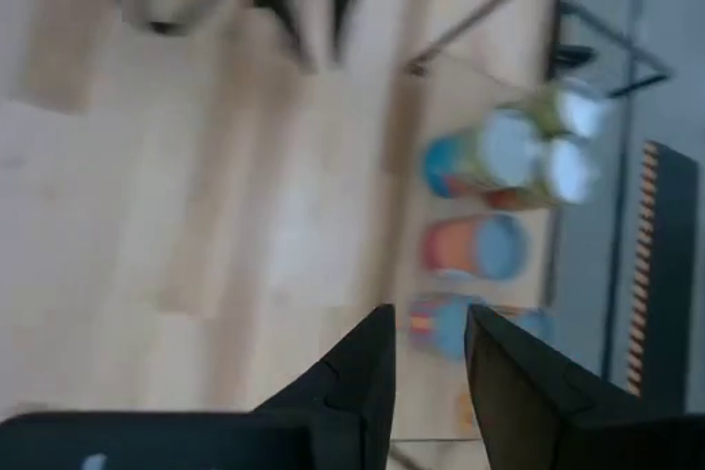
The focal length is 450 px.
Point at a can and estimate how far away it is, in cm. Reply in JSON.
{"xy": [481, 159], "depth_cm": 37.8}
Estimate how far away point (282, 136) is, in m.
0.43
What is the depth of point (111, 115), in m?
0.36
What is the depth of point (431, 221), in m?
0.46
